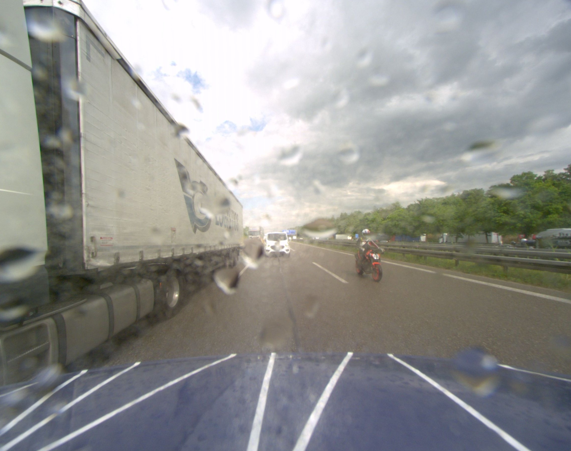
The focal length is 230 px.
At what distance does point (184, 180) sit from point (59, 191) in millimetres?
3092

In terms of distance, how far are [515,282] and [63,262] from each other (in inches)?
412

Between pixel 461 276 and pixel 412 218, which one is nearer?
pixel 461 276

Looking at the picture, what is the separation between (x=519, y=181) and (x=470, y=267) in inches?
1699

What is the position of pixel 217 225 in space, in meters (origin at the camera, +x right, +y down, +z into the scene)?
(-2.46, -0.01, 7.87)

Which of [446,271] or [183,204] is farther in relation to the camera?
[446,271]

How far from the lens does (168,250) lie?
13.8ft

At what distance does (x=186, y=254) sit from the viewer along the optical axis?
5.09 m

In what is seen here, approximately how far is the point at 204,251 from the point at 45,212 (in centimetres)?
452

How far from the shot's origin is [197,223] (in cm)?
585

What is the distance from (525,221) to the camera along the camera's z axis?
113 ft

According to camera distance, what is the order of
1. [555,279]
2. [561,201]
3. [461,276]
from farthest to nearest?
[561,201] > [461,276] > [555,279]

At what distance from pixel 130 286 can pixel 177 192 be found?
206 centimetres

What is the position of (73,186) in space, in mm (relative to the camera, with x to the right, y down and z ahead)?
(-2180, -401, 2228)

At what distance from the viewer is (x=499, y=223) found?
37.0m

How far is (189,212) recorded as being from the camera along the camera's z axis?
17.6 feet

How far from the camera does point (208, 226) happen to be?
23.1 ft

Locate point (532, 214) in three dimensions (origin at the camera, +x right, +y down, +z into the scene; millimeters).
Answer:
(34913, -1466, 34440)

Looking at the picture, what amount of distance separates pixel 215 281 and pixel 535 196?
4675cm

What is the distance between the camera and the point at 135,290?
3.45 m

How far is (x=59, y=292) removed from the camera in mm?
1980

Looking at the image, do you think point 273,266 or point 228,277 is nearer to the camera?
point 228,277

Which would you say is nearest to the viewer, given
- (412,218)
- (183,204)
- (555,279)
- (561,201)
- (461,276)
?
(183,204)
